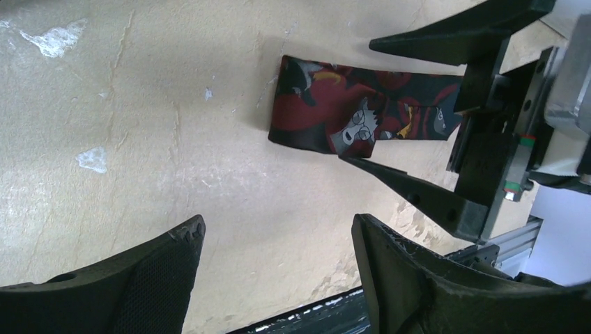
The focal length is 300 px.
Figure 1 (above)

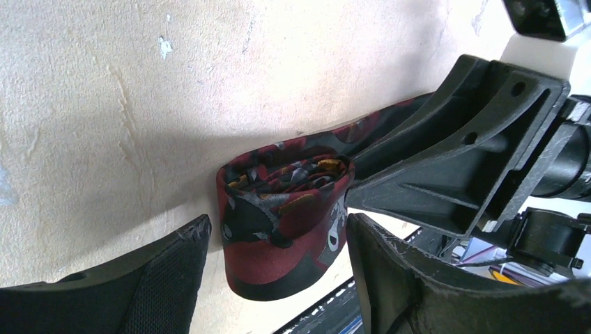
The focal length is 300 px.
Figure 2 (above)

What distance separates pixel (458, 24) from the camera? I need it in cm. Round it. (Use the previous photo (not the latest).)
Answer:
Approx. 19 centimeters
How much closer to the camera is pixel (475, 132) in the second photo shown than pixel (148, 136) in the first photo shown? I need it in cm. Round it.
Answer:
4 centimeters
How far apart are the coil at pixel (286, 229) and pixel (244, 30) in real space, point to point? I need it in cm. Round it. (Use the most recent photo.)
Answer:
Approx. 10 centimeters
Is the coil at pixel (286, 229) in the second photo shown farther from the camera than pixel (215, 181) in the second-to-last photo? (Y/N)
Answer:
N
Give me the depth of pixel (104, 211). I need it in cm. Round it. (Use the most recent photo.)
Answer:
Approx. 14 centimeters
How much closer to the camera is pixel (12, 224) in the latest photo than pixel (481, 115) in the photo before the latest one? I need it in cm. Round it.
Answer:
9 centimeters
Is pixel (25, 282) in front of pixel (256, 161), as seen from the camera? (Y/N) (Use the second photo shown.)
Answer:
Y
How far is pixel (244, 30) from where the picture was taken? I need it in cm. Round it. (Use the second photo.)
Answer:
Approx. 15 centimeters
